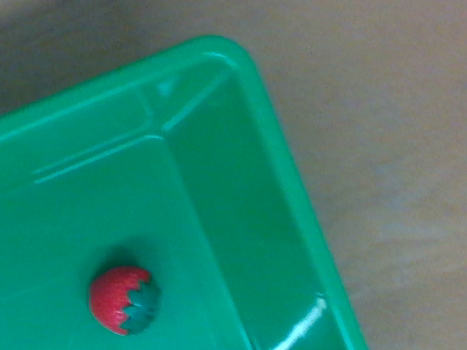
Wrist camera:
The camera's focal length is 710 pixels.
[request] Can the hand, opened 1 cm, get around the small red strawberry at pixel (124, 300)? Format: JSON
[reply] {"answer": false}
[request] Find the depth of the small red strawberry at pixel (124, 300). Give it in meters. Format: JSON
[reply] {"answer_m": 0.294}
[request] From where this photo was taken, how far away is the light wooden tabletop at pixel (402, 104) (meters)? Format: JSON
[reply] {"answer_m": 0.311}
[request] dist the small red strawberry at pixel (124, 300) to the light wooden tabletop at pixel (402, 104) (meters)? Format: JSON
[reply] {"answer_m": 0.149}
